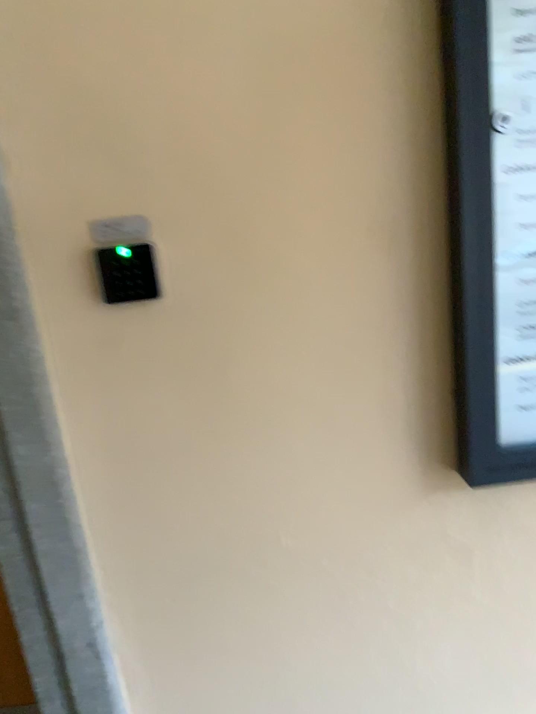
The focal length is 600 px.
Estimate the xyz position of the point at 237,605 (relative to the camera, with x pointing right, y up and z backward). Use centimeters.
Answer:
(-5, -46, -107)

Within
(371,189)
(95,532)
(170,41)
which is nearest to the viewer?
(170,41)

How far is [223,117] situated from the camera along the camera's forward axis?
87cm

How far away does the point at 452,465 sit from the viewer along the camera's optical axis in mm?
1024

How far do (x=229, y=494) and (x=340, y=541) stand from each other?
0.72 ft

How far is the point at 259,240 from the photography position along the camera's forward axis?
0.92 metres

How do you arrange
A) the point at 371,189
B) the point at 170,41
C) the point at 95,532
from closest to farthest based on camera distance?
the point at 170,41
the point at 371,189
the point at 95,532

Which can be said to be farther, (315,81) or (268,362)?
(268,362)

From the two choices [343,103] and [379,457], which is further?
[379,457]

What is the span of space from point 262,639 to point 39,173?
0.88m

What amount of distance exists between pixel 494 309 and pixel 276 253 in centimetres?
35

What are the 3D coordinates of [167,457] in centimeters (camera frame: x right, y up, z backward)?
(-16, -18, -99)

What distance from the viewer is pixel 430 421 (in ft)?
3.31

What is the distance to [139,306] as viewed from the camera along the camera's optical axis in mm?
924

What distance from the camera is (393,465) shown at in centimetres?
103

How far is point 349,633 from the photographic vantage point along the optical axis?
3.62ft

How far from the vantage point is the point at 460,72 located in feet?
2.69

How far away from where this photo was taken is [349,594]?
1083mm

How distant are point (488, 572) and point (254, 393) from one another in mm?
551

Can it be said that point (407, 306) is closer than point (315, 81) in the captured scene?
No

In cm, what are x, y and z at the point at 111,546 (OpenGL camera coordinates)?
(-27, -34, -102)

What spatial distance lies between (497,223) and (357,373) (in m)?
0.32

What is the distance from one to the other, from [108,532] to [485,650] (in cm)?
74
